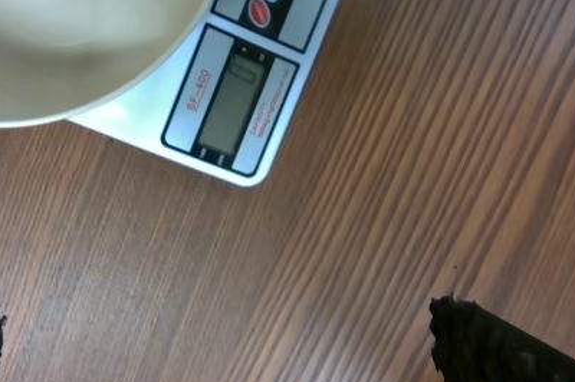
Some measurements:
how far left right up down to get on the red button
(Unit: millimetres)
17 mm right and 30 mm up.
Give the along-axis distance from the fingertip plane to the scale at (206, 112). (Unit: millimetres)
164 mm.
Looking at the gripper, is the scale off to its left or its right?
Left.
